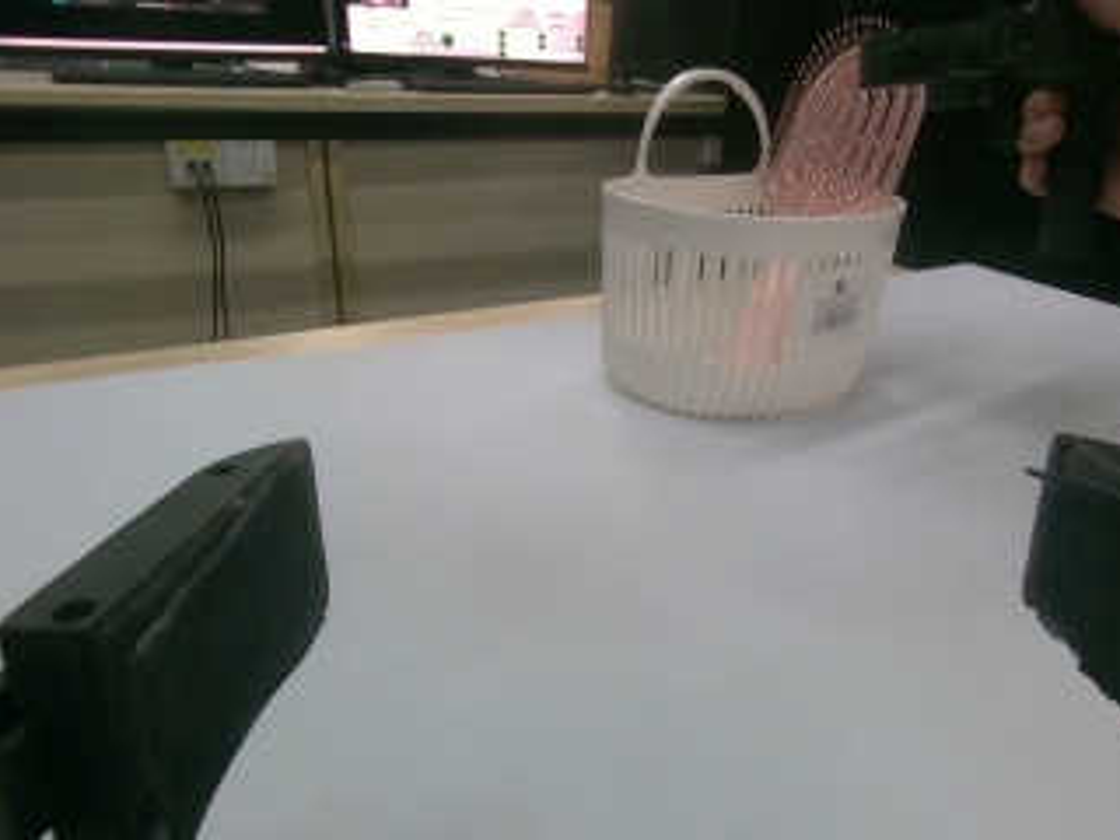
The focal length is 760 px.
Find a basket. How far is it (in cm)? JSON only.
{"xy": [740, 288], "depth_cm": 33.9}
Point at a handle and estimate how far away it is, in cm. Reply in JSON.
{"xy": [705, 75], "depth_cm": 38.6}
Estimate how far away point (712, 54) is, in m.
1.83
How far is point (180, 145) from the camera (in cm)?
122.0
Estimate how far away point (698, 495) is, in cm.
31.0
